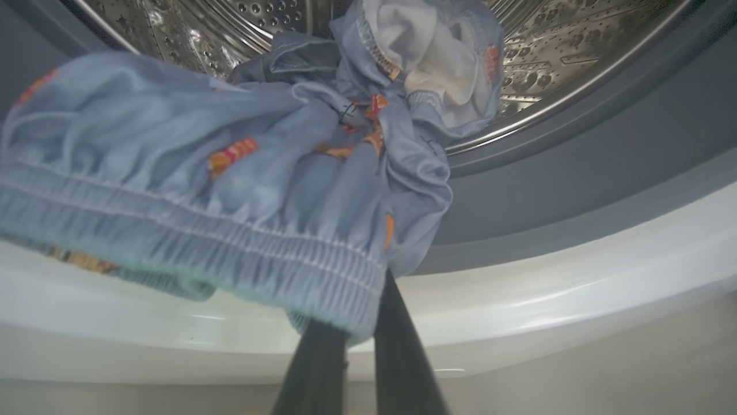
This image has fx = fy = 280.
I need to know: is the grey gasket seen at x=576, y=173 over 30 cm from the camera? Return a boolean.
False

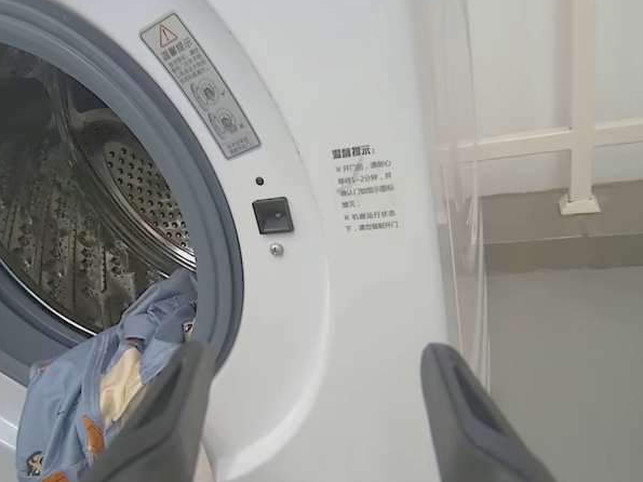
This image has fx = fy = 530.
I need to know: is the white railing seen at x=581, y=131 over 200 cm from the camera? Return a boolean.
False

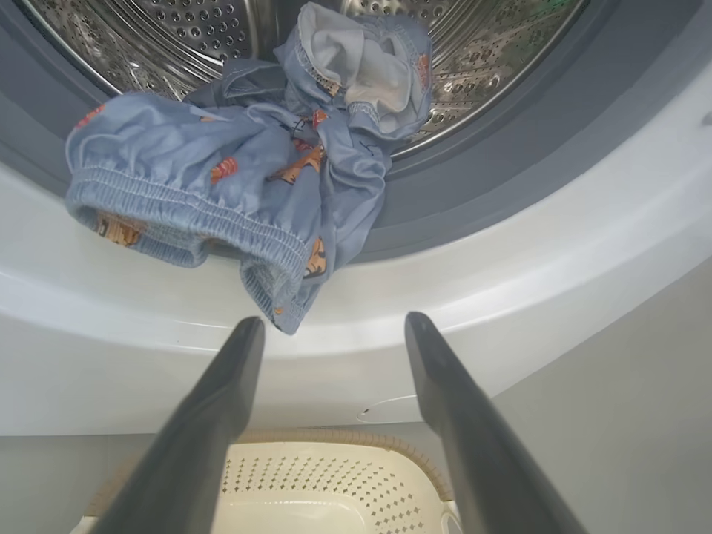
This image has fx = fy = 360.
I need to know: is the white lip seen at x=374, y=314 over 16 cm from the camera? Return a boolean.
True

